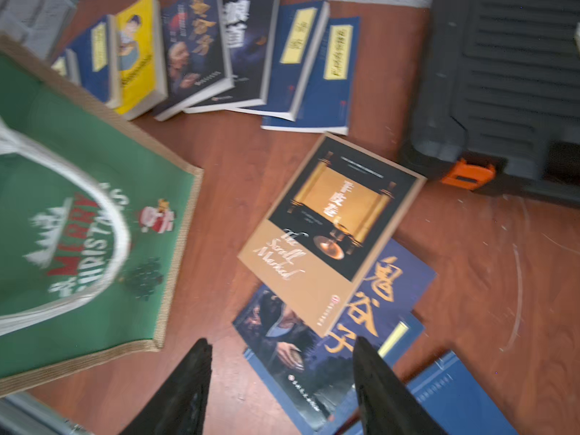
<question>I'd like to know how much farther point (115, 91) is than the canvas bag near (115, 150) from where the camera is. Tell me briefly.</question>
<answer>by 14.5 cm</answer>
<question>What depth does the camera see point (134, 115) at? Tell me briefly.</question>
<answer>Looks like 40.3 cm.</answer>
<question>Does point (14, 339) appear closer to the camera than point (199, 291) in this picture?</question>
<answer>yep</answer>
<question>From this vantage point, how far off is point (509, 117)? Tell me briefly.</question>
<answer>Around 25.3 cm.</answer>
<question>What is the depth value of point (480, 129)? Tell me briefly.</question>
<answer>Close to 25.5 cm.</answer>
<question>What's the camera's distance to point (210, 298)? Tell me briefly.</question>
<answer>Somewhere near 34.4 cm.</answer>
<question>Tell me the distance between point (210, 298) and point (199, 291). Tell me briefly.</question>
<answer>Close to 1.8 cm.</answer>
